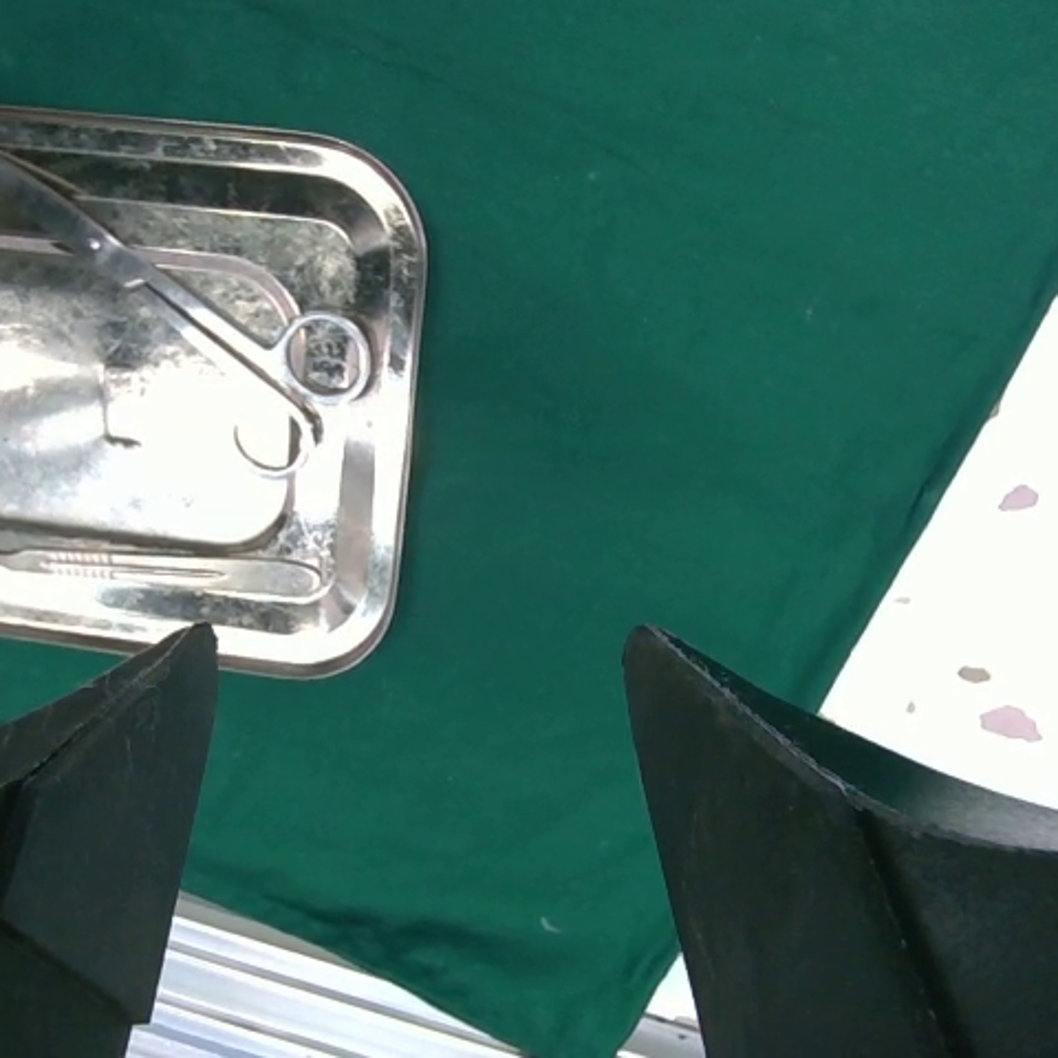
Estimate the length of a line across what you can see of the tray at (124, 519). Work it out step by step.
Real size: about 16.7 cm
Opposite edges: (35, 637), (87, 117)
Size in the image = sqrt((87 - 35)^2 + (637 - 117)^2) = 523 px
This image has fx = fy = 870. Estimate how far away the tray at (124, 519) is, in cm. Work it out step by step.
Distance = focal length * real size / size in the image = 870 * 16.7 / 523 = 27.8 cm
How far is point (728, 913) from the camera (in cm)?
10.0
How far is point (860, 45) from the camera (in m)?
0.22
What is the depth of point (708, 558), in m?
0.27
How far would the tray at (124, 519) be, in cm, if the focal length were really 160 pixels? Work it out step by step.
Distance = focal length * real size / size in the image = 160 * 16.7 / 523 = 5.1 cm
